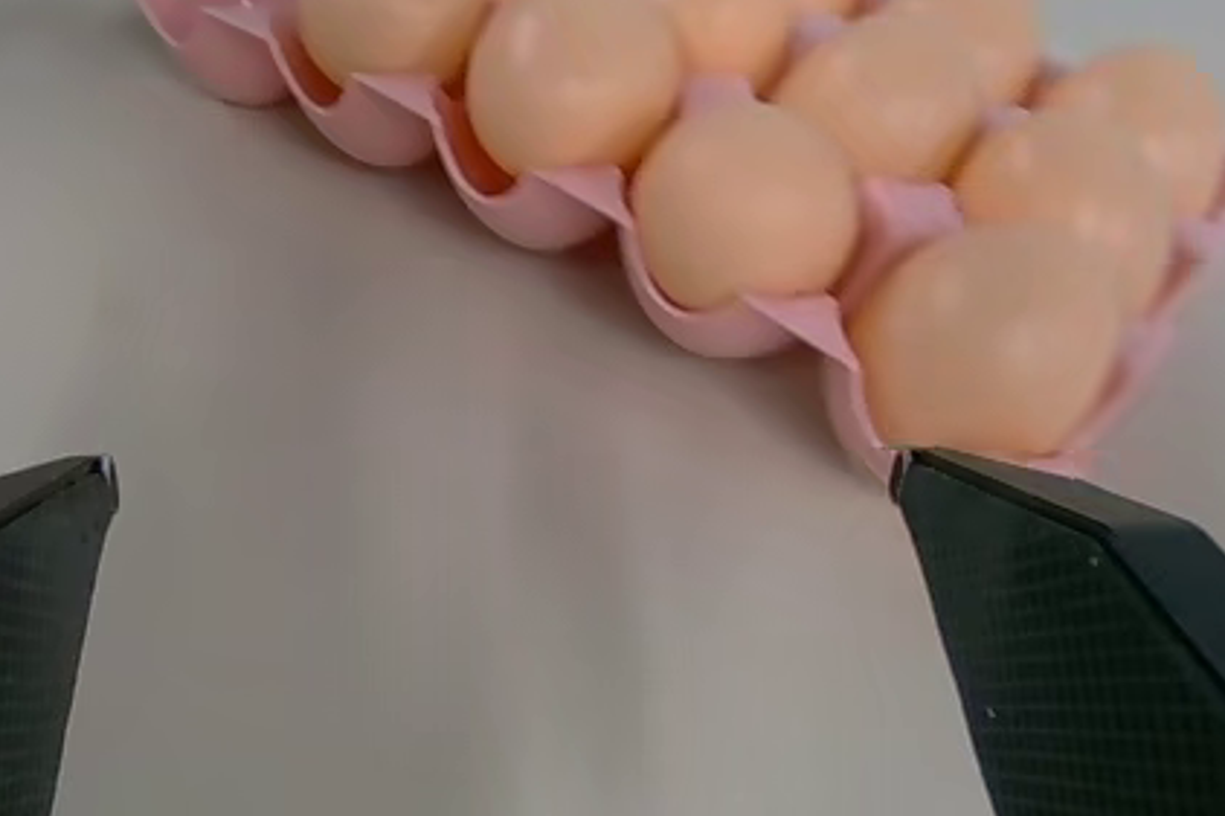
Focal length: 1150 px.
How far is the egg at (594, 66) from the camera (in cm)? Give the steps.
Physical size ≈ 4.1 cm
Endpoints: (469, 77), (680, 60)
Apparent size = √((680 - 469)² + (77 - 60)²) = 212 px
Distance from the camera = focal length · physical size / apparent size = 1150 · 4.1 / 212 = 22.2 cm
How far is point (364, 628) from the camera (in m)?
0.175
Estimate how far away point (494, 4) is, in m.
0.254
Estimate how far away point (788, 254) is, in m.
0.198
